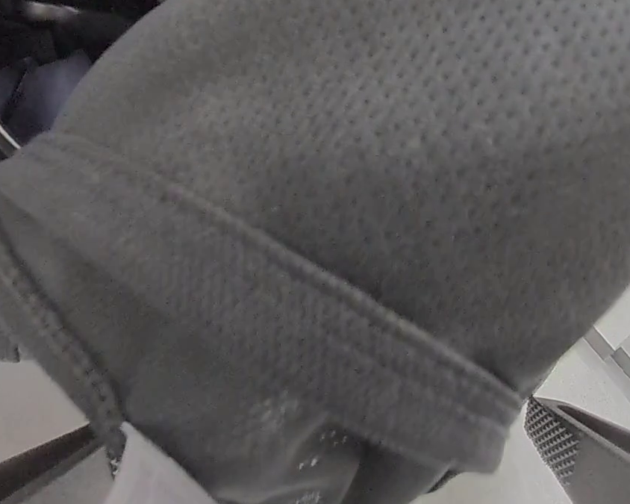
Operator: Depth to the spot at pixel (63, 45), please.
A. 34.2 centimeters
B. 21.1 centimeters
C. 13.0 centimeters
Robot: A. 34.2 centimeters
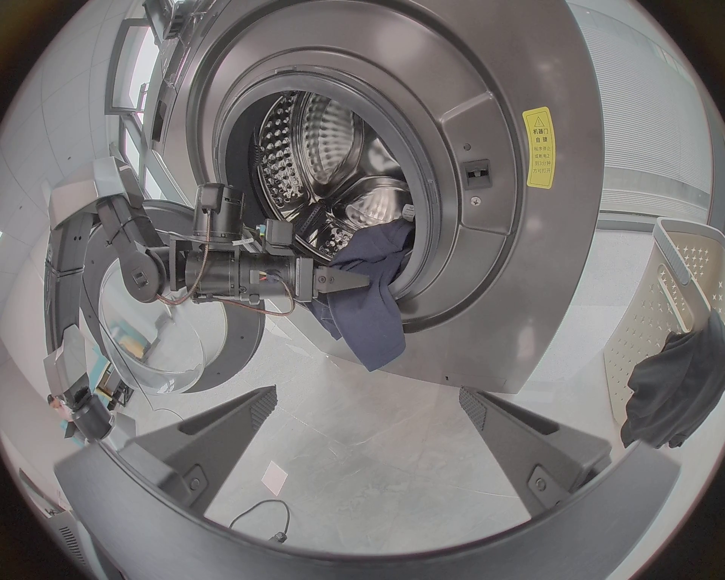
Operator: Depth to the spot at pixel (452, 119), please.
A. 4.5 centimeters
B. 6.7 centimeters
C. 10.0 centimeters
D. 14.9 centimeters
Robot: C. 10.0 centimeters
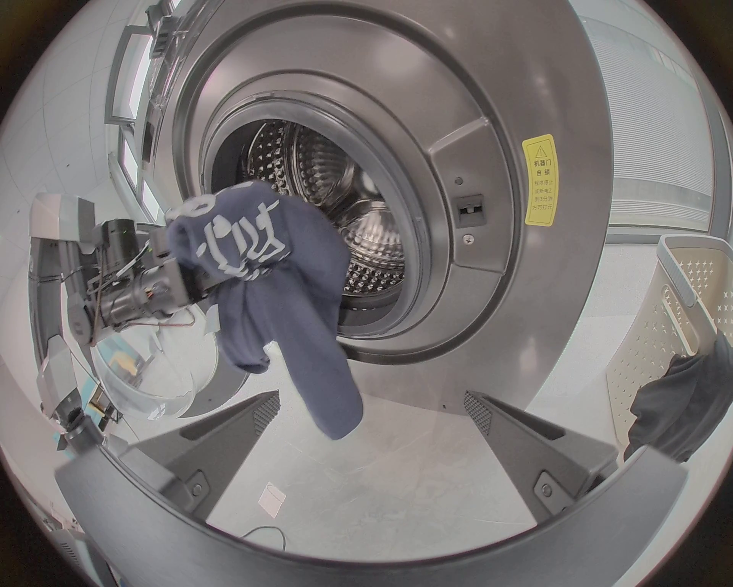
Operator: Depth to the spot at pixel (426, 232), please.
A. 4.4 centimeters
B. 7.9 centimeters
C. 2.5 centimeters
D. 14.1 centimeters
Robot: D. 14.1 centimeters
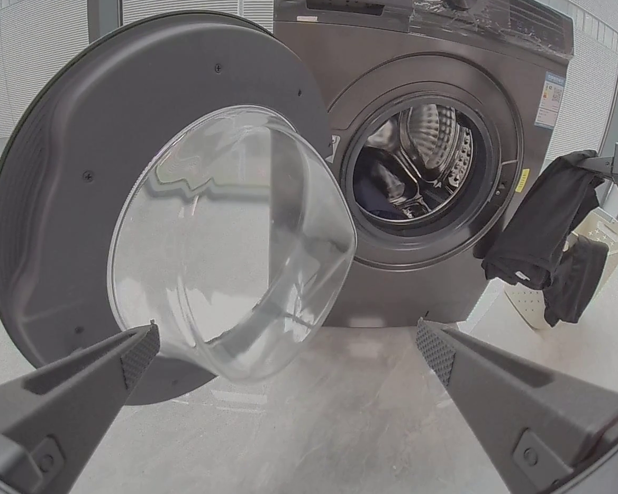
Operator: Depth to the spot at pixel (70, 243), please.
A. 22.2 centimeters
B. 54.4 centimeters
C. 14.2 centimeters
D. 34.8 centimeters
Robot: C. 14.2 centimeters
